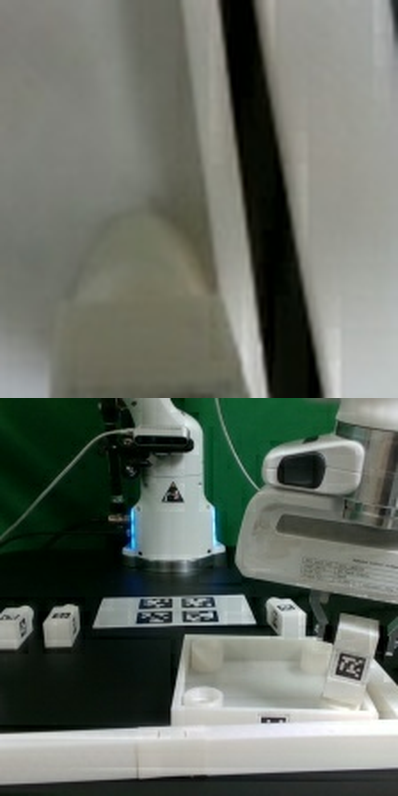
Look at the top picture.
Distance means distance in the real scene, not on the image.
Q1. What's the distance between pixel (273, 285) and pixel (2, 330)? Reply in plain English.
A1. roughly 6.4 cm

Q2. What's the length of the vector from pixel (6, 6) to pixel (153, 108)? Reply in plain English.
A2. Somewhere around 3.6 cm.

Q3. Say the depth of pixel (273, 285). Reply in plain English.
A3. That's 14.7 cm.

Q4. Distance between pixel (281, 211) and pixel (264, 133) please
Reply in plain English.
A4. approx 1.0 cm

Q5. the depth at pixel (153, 108)? Reply in plain English.
A5. Pixel (153, 108) sits about 14.5 cm away.

Q6. Camera-to-pixel (264, 133) range? Reply in plain English.
A6. Pixel (264, 133) sits about 14.3 cm away.

Q7. Please tell me the depth of pixel (281, 211) as seen from the camera. Reply in plain English.
A7. Its depth is about 14.5 cm.

Q8. What is the depth value of pixel (6, 6)? Reply in plain English.
A8. 14.2 cm or so.

